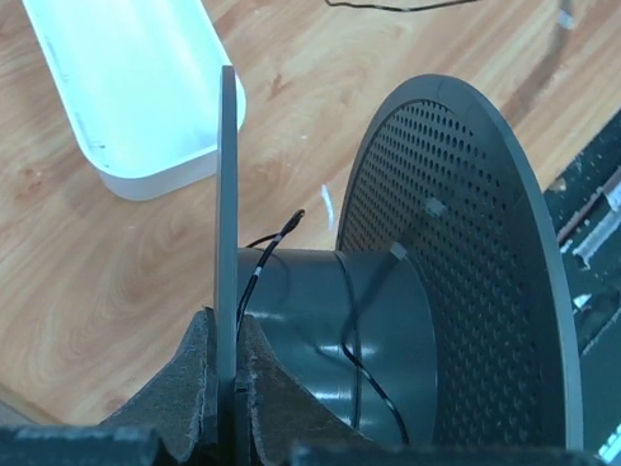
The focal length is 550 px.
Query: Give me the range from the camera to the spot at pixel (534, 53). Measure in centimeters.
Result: about 47.9 cm
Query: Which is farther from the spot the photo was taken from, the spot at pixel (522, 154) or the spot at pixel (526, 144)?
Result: the spot at pixel (526, 144)
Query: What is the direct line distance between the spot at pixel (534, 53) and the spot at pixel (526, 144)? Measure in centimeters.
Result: about 7.8 cm
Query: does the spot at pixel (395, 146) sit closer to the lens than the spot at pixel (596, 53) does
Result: yep
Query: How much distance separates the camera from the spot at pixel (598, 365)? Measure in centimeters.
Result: about 43.5 cm
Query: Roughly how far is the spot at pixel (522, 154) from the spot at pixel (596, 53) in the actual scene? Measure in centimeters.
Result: about 42.9 cm
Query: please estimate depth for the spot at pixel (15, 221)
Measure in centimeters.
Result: about 36.2 cm
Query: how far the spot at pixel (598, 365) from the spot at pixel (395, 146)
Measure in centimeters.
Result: about 33.0 cm
